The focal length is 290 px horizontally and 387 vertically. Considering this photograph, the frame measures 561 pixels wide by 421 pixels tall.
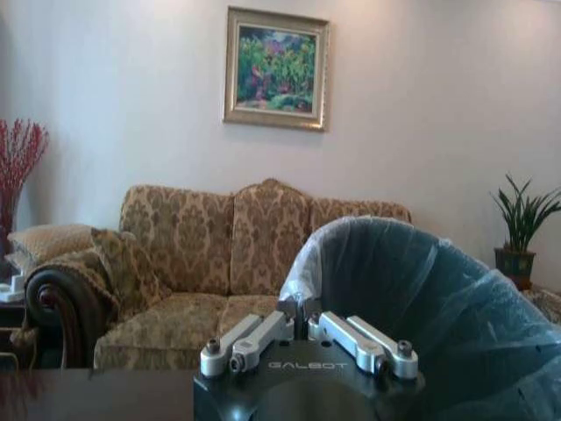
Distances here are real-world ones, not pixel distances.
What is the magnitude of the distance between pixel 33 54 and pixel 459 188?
3.460 m

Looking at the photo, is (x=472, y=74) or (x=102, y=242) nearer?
(x=102, y=242)

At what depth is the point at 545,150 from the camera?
8.351ft

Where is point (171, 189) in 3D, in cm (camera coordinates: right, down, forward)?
(-76.7, -11.6, 193.9)

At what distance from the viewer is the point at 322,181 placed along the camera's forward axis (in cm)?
231.2

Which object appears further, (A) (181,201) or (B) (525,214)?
(B) (525,214)

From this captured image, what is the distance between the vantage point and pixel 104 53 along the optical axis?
2.126 metres

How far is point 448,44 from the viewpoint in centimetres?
239.0

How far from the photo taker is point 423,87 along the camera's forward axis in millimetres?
2381

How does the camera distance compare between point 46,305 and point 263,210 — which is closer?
point 46,305

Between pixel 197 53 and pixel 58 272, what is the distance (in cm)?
149.1

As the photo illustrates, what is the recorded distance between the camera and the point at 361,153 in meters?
2.342

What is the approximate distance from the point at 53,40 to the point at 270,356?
2.761 metres

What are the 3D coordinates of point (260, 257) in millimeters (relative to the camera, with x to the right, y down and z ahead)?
(-153, 226, 1915)

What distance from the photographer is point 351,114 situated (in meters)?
2.325

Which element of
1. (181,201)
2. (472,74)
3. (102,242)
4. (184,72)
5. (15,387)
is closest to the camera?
(15,387)

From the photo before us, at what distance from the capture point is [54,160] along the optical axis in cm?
210.8

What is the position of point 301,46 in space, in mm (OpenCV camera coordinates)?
(145, -984, 2234)

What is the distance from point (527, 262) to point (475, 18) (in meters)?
1.577

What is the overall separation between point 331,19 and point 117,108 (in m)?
1.752

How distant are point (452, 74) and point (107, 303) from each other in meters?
2.794

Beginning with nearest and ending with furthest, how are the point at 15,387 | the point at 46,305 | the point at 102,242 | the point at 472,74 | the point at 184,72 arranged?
the point at 15,387
the point at 46,305
the point at 102,242
the point at 184,72
the point at 472,74

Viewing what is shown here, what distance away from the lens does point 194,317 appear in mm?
1442
